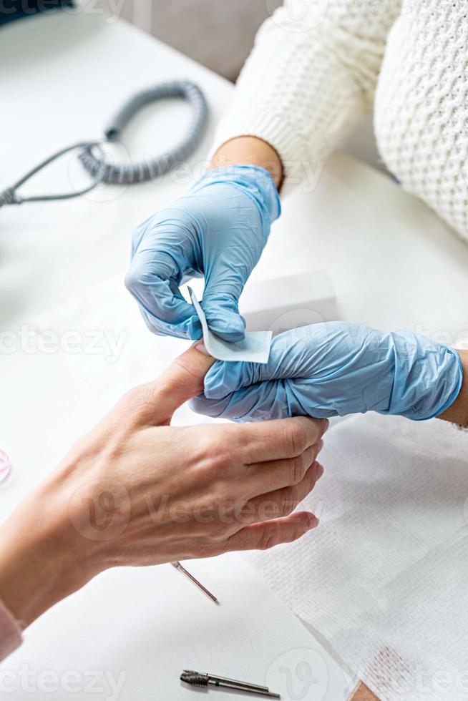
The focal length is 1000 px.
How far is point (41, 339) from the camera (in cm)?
73.3
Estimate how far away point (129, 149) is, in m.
0.869
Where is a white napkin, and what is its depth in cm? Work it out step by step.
Location: (236, 348)
Edges: (192, 303), (267, 358)
Size in the image = √((267 − 192)² + (358 − 303)²) = 93 px
Real size ≈ 5.7 cm
Depth = focal length × real size ÷ size in the image = 1000 × 5.7 ÷ 93 = 61.3 cm
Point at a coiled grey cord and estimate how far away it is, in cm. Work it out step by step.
Location: (162, 159)
Edges: (94, 176), (201, 93)
Size in the image = √((201 − 94)² + (176 − 93)²) = 135 px
Real size ≈ 11.7 cm
Depth = focal length × real size ÷ size in the image = 1000 × 11.7 ÷ 135 = 86.7 cm
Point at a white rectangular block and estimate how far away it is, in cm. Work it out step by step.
Location: (289, 302)
Edges: (240, 310), (334, 295)
Size in the image = √((334 − 240)² + (310 − 295)²) = 95 px
Real size ≈ 6.7 cm
Depth = focal length × real size ÷ size in the image = 1000 × 6.7 ÷ 95 = 70.5 cm
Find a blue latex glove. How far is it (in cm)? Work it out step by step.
Location: (335, 375)
Edges: (205, 386), (460, 367)
Size in the image = √((460 − 205)² + (386 − 367)²) = 256 px
Real size ≈ 16.0 cm
Depth = focal length × real size ÷ size in the image = 1000 × 16.0 ÷ 256 = 62.5 cm
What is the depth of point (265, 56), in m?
0.797
